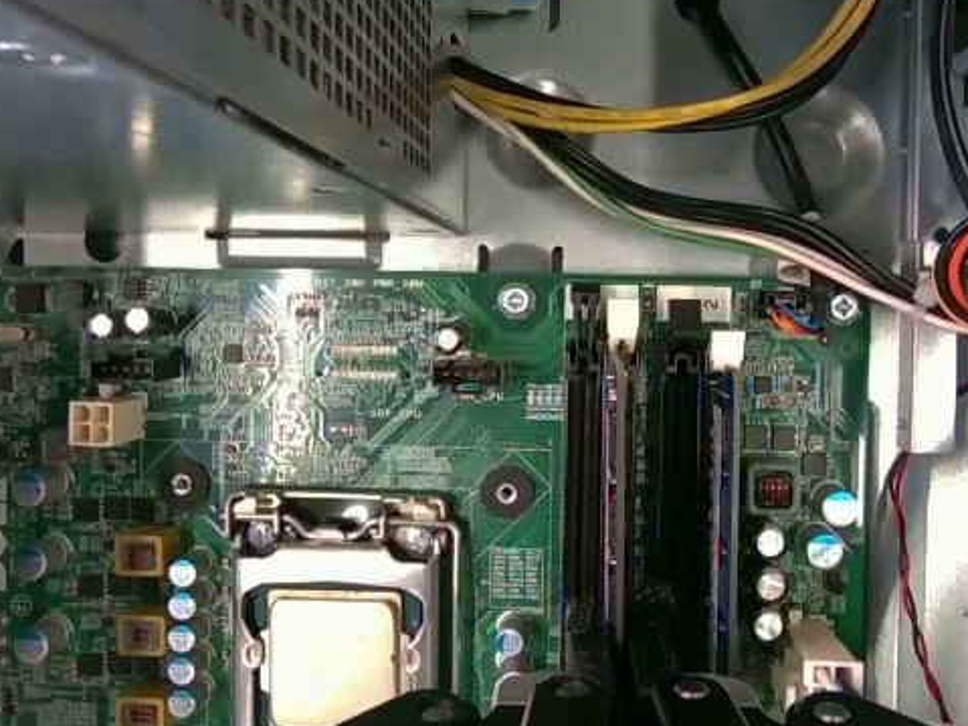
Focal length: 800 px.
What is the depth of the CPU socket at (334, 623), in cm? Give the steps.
Real size ≈ 4.9 cm
Edge pixels: (233, 628), (453, 619)
Apparent size = √((453 − 233)² + (628 − 619)²) = 220 px
Depth = focal length × real size ÷ apparent size = 800 × 4.9 ÷ 220 = 17.8 cm
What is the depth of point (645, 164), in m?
0.185
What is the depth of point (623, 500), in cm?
15.6
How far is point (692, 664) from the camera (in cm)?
16.1
